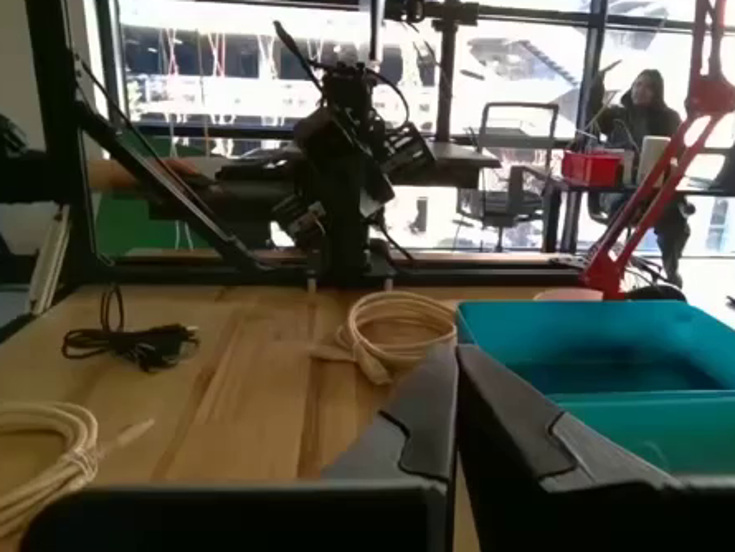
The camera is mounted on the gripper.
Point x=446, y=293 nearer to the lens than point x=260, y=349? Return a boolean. False
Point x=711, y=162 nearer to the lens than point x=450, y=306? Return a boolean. False
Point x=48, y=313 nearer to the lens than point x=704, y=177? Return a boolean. True
